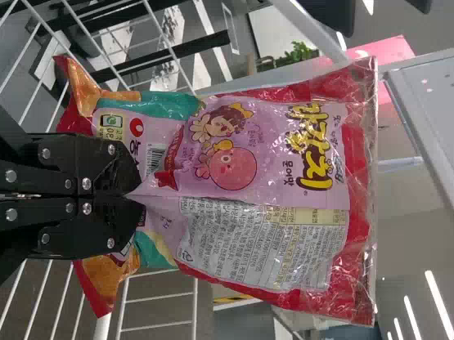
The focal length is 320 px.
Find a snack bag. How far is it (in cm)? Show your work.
Position in the image: (257, 192)
Edges: (133, 191), (370, 191)
Apparent size = 370 - 133 = 237 px
True size ≈ 13.4 cm
Distance = focal length * true size / apparent size = 320 * 13.4 / 237 = 18.1 cm
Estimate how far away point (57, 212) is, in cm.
11.8
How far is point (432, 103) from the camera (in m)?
0.35
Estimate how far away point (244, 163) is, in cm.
17.0
